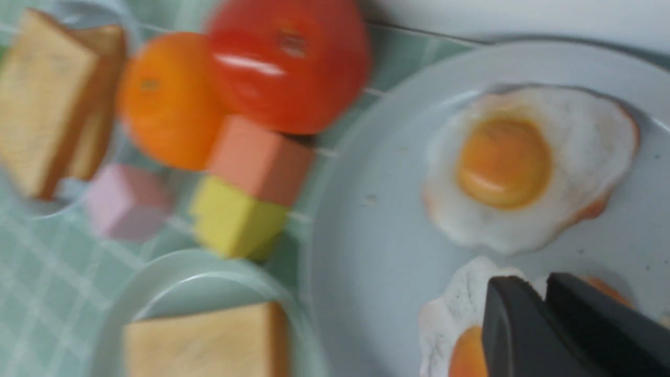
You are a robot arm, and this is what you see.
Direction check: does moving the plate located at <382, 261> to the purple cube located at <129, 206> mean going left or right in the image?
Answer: Left.
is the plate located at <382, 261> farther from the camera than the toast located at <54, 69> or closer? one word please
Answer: Closer.
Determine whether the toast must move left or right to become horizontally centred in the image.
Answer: Right.
